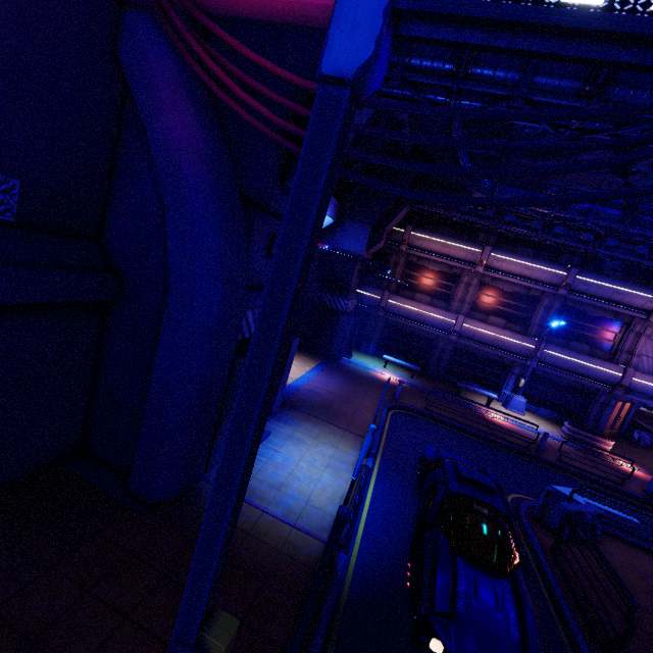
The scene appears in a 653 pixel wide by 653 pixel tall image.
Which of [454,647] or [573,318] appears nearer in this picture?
[454,647]

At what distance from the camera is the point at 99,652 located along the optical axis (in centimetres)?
403

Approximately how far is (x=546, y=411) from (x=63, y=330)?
25115mm

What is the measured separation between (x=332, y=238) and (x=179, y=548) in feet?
55.8

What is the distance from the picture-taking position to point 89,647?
4051 millimetres

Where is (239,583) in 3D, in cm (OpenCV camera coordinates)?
(-143, 420, 534)

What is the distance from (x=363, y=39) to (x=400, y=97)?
297 inches

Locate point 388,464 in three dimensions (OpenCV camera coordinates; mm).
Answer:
(1995, 4469, 10555)

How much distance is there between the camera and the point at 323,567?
4613mm

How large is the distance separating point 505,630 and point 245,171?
30.9 ft

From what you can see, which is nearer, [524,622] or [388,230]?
[524,622]

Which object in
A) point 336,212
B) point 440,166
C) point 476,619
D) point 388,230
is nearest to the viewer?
point 440,166

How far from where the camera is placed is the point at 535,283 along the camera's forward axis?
2031cm

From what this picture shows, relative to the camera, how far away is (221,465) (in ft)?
7.20

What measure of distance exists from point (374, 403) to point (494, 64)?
39.8 ft

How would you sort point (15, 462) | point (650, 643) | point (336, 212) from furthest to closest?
point (336, 212) → point (650, 643) → point (15, 462)

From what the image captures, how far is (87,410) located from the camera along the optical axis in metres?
6.82

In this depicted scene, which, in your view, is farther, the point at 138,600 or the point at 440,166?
the point at 138,600

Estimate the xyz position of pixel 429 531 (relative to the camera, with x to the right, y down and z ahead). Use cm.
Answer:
(202, 402, 642)

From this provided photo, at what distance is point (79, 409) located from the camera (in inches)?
261

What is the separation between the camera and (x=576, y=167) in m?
3.57

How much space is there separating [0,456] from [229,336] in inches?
165

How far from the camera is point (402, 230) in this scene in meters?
21.8
